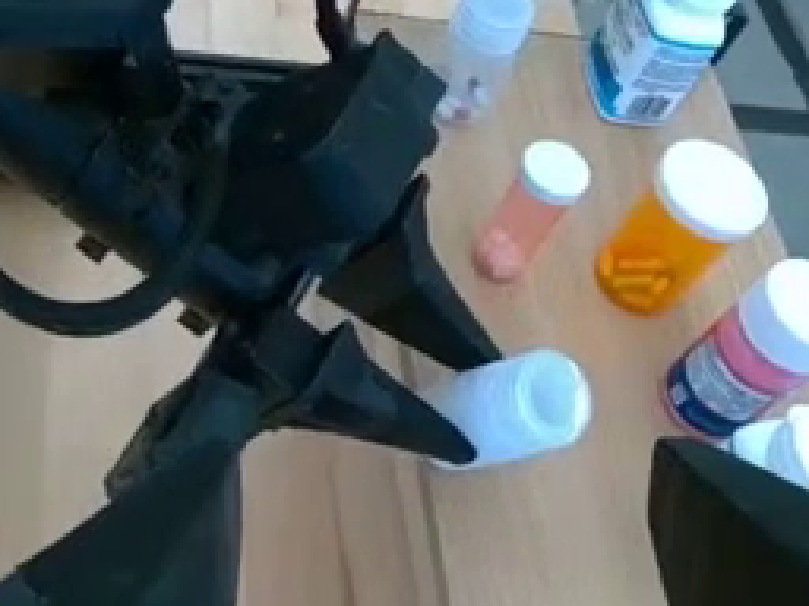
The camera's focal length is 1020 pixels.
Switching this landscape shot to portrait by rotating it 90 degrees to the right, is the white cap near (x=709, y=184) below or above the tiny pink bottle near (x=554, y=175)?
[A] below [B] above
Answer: A
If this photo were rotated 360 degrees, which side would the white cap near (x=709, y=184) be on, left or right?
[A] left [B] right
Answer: B
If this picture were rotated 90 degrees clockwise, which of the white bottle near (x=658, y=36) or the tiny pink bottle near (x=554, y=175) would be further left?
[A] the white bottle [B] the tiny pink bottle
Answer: B
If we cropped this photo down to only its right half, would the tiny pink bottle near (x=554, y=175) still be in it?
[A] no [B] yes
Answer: B
